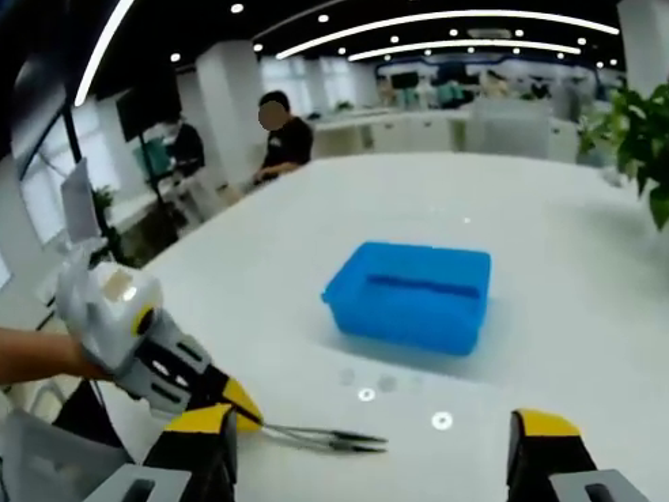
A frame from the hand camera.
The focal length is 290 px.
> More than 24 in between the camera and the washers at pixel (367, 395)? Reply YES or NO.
NO
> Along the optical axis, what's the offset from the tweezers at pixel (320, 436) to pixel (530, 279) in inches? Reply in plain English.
4.1 in more distance.
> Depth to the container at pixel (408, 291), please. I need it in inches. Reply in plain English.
I'd say 14.3 in.
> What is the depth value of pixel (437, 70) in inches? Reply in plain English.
166.7 in from the camera.
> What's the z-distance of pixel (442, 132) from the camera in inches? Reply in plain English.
91.8 in, roughly.
